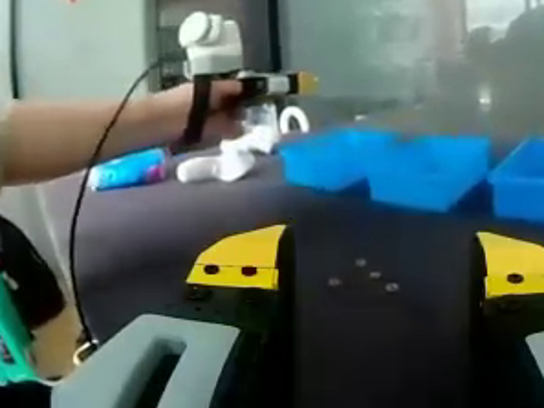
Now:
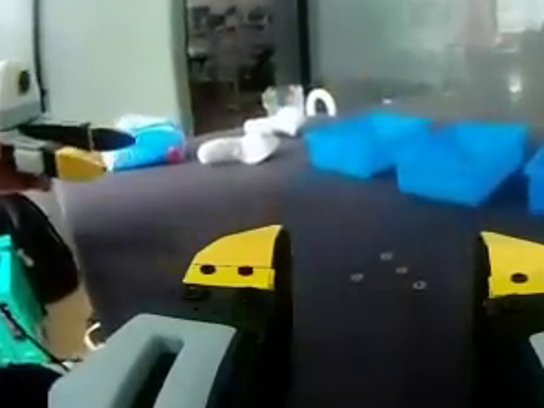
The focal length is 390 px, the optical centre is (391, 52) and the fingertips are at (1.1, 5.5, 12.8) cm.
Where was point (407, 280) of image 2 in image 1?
[380, 283]
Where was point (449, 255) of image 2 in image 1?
[420, 261]
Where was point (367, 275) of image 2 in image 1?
[343, 280]
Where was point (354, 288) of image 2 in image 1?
[330, 292]
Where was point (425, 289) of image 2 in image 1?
[399, 291]
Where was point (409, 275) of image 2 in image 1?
[382, 278]
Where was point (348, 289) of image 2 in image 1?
[326, 294]
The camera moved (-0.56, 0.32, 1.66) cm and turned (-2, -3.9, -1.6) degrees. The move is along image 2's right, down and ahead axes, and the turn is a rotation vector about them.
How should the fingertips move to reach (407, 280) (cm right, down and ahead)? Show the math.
Match in image 1: (380, 283)
Lens distortion: too large to triangulate
Depth by eye ≈ 26.3 cm
Right of the camera ≈ 1.2 cm
Down from the camera ≈ 17.6 cm
From the fingertips = (right, down, depth) - fingertips = (1.2, 17.6, 26.3) - (1.1, 5.5, 12.8) = (0.1, 12.1, 13.5) cm
Is that point where the fingertips would close? no
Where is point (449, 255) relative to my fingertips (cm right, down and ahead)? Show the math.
Match in image 1: (420, 261)
Lens distortion: too large to triangulate
Depth by eye ≈ 29.8 cm
Right of the camera ≈ 5.0 cm
Down from the camera ≈ 17.3 cm
From the fingertips = (right, down, depth) - fingertips = (5.0, 17.3, 29.8) - (1.1, 5.5, 12.8) = (3.9, 11.8, 17.0) cm
Is that point where the fingertips would close? no
